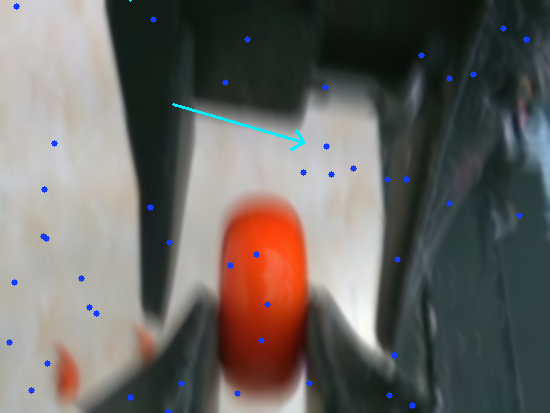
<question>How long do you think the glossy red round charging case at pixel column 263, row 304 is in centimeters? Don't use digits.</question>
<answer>Five centimetres</answer>
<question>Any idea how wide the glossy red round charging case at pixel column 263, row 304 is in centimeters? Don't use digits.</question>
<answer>Two centimetres</answer>
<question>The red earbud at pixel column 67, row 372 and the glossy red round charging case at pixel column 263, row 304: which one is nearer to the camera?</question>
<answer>The glossy red round charging case</answer>
